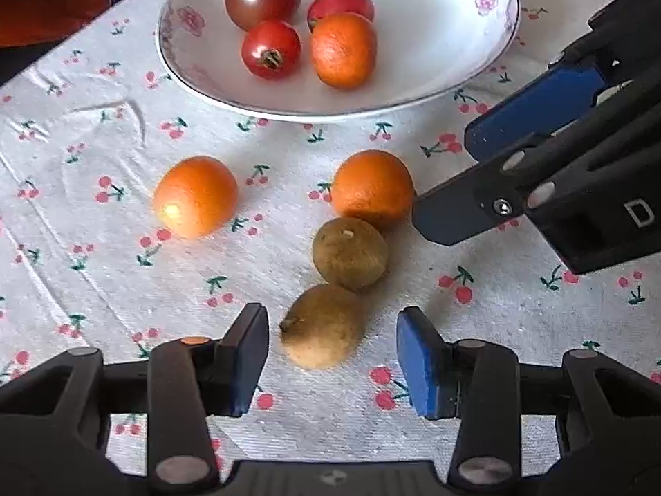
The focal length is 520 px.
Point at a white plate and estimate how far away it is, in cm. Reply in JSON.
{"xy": [446, 3], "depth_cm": 26.9}
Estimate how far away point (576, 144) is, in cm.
10.3
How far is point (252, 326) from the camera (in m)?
0.127
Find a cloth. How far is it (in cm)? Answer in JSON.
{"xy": [19, 243], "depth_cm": 20.5}
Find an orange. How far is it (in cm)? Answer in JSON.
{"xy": [196, 193], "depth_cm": 18.9}
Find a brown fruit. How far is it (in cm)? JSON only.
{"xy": [323, 324], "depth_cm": 15.6}
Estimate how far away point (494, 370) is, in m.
0.092
